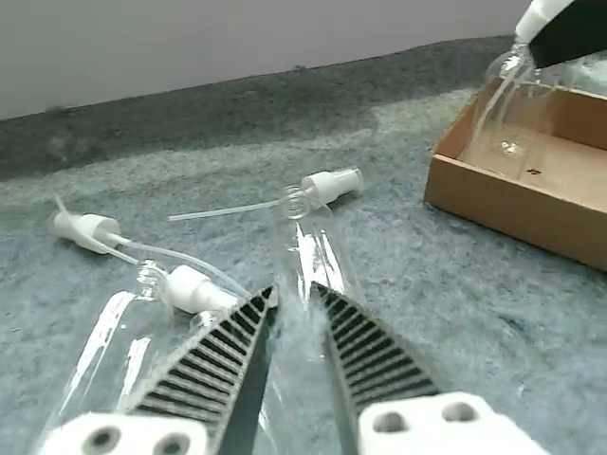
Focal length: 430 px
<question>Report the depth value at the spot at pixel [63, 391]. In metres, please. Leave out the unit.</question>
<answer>0.21</answer>
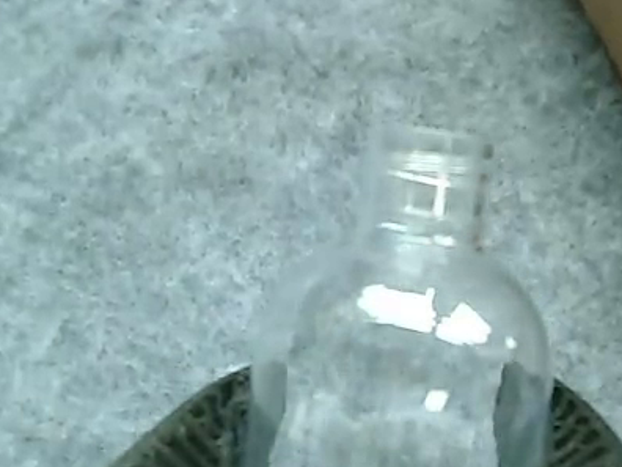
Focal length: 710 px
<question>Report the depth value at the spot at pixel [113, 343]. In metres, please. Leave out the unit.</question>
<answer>0.15</answer>
